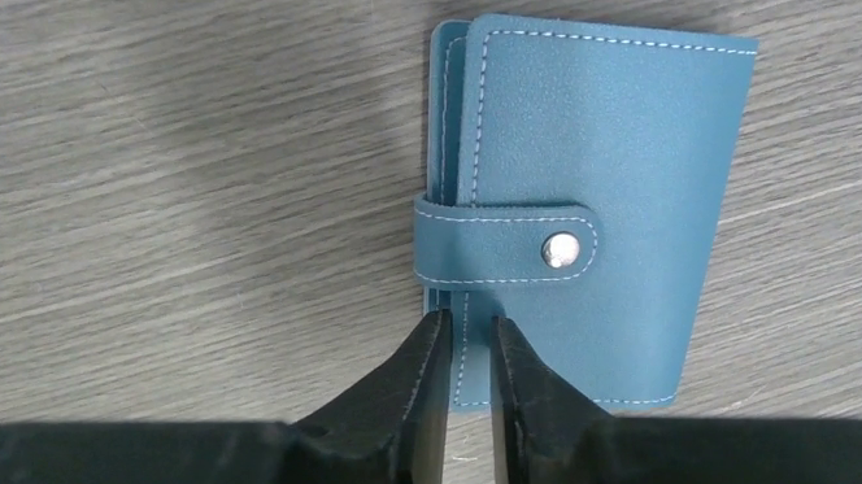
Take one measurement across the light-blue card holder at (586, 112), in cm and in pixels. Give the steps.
Actual size ≈ 8.0 cm
Edges: (414, 203), (712, 235)
Size in the image = √((712 - 414)² + (235 - 203)²) = 300 px
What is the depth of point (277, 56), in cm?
13.1
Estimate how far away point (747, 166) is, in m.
0.167
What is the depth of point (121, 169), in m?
0.133
